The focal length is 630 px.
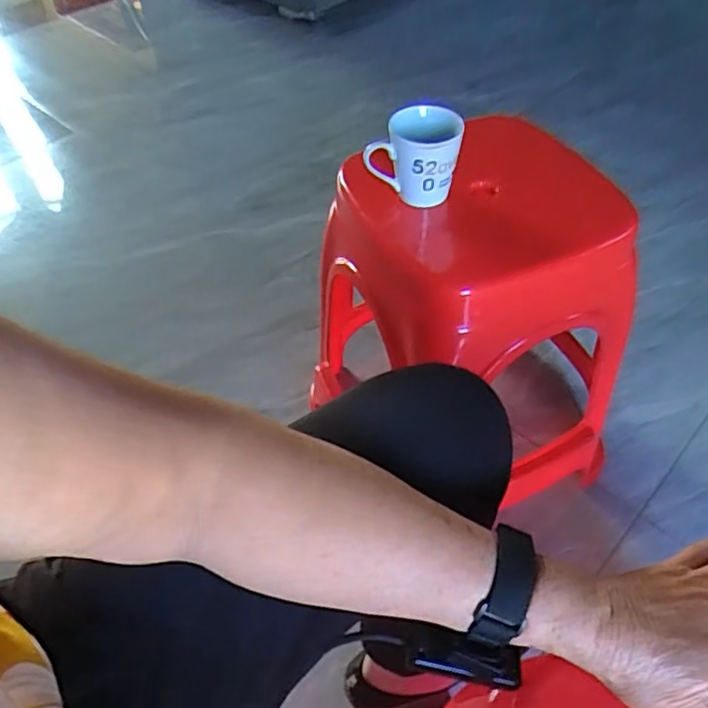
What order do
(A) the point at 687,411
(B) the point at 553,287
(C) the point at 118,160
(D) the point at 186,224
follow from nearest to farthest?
(B) the point at 553,287, (A) the point at 687,411, (D) the point at 186,224, (C) the point at 118,160

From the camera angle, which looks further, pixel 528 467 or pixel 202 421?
pixel 528 467

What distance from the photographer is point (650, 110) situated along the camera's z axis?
150.6 centimetres

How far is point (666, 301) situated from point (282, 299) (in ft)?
2.429

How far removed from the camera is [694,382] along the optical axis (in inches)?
41.22

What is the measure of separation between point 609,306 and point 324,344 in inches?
17.00

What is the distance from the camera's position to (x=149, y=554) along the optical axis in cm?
34.1

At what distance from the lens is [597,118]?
4.907ft

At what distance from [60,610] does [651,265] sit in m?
1.151

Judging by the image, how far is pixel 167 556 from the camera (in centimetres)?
35.4

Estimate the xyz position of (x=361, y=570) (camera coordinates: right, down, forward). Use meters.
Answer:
(0.005, 0.117, 0.341)

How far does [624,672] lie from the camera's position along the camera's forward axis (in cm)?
33.8

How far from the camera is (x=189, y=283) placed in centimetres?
131.0

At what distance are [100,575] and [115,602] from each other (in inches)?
0.80

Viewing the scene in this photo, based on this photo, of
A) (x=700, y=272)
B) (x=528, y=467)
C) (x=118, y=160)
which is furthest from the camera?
(x=118, y=160)

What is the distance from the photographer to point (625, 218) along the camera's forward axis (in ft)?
2.074

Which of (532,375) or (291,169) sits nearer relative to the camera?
(532,375)

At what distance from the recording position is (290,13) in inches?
81.53

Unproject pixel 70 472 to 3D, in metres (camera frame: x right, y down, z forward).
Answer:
(-0.113, 0.047, 0.258)

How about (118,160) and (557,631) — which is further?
(118,160)

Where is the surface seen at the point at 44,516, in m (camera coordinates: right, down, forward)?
(-0.121, 0.064, 0.254)

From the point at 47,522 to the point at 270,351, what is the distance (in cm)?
95.9

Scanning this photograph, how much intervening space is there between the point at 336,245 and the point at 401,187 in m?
0.124
